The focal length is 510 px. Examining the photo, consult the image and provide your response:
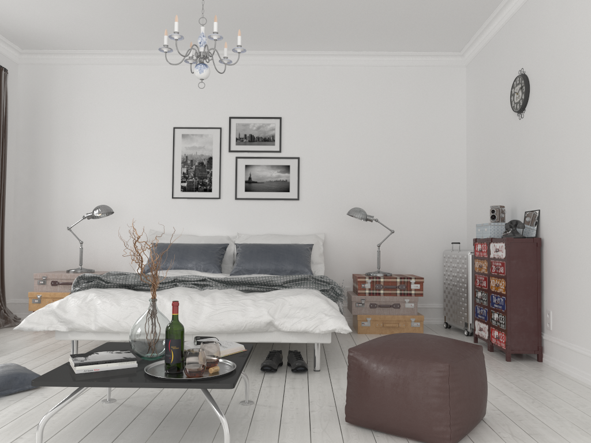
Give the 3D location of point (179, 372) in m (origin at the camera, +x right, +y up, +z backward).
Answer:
(-0.49, -0.65, -2.19)

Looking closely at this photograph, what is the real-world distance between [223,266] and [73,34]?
288 centimetres

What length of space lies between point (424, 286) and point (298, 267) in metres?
1.58

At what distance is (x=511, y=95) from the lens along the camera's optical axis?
4459mm

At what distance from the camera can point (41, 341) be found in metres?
4.43

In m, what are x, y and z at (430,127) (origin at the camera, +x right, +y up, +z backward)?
(1.52, 1.06, -5.77)

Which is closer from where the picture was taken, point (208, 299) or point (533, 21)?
point (208, 299)

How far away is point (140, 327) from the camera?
7.79ft

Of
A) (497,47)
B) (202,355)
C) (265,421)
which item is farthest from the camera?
(497,47)

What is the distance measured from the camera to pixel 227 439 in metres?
2.03

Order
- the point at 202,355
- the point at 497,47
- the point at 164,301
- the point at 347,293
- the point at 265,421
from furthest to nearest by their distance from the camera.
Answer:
the point at 347,293 → the point at 497,47 → the point at 164,301 → the point at 265,421 → the point at 202,355

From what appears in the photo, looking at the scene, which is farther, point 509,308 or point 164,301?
point 509,308

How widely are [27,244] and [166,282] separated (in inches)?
110

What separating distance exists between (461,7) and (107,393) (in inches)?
167

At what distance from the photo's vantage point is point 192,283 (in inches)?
152

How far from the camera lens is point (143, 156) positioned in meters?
5.79

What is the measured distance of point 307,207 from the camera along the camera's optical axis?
575 cm

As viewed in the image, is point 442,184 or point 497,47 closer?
point 497,47

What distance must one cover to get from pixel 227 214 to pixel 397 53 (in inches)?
103

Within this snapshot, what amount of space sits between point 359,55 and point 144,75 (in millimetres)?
2453

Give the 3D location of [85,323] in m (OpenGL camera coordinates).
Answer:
(-1.38, -0.67, -3.36)

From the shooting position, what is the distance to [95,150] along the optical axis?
5.80 meters

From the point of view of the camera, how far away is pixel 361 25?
503cm
